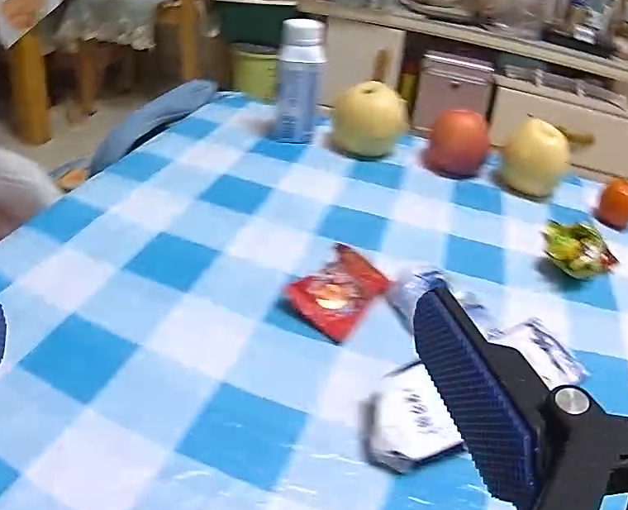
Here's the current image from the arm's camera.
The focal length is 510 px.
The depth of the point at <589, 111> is 134.8 centimetres.
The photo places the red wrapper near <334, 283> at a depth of 34.8 centimetres.
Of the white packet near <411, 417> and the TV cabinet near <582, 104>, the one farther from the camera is the TV cabinet.
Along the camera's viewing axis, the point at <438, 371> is 11.0 centimetres out.
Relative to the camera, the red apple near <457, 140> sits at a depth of 51.9 centimetres.
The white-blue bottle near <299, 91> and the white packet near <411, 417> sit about 37.9 centimetres from each other.
